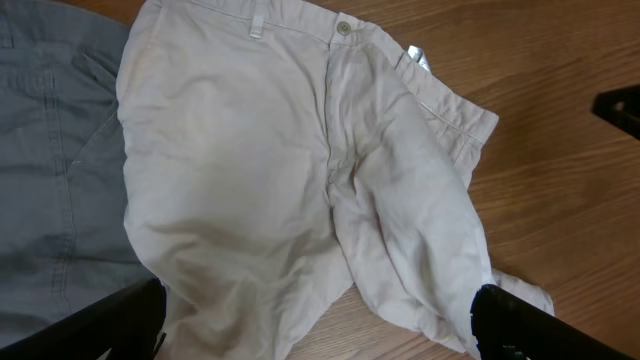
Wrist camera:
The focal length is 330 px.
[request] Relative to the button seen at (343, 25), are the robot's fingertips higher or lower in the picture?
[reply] lower
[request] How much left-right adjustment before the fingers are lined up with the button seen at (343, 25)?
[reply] right: 2.7 centimeters
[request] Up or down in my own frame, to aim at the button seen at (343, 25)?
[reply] up
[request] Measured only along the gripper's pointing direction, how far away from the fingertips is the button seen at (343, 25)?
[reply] 37.1 centimeters
